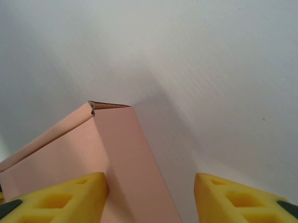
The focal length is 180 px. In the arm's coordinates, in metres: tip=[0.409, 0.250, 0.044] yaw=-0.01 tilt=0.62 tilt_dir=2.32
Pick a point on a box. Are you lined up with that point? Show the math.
Box: at (126, 158)
Going straight down, the gripper lands at: (171, 164)
Offset right in the image: about -0.013 m
Offset up in the image: about 0.011 m
Image right, in the arm's axes = (cos(yaw), sin(yaw)) = (cos(-0.01), sin(-0.01)) = (1.000, -0.010)
Image up, in the arm's axes = (-sin(yaw), cos(yaw)) = (0.010, 1.000)
Move = offset right * image right + offset up * image up = -0.013 * (1.000, -0.010) + 0.011 * (0.010, 1.000) = (-0.013, 0.011) m
New position = tip + move = (0.409, 0.250) + (-0.013, 0.011) = (0.396, 0.261) m
Distance to move = sqrt((-0.013)^2 + 0.011^2) = 0.017 m
Lined up (within 0.02 m)? 0.017 < 0.02, so yes
